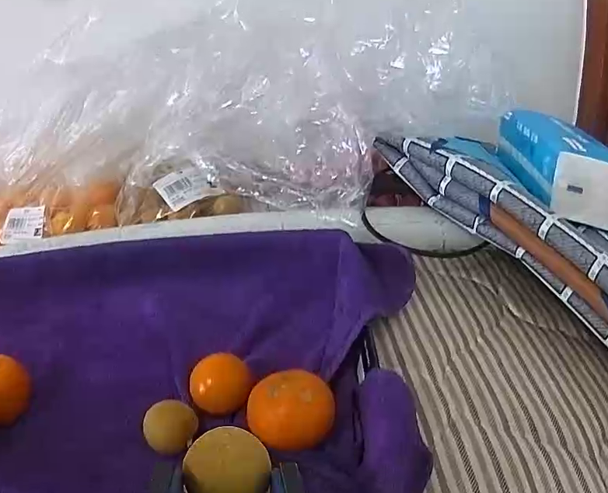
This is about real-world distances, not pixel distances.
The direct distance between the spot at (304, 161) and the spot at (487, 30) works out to 0.288 m.
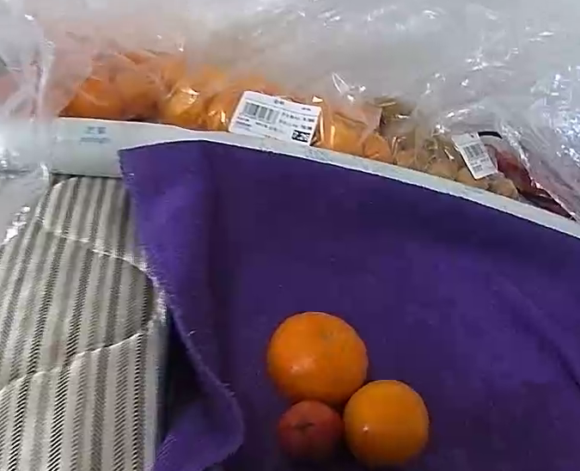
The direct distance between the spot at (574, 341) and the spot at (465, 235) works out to 0.096 m.
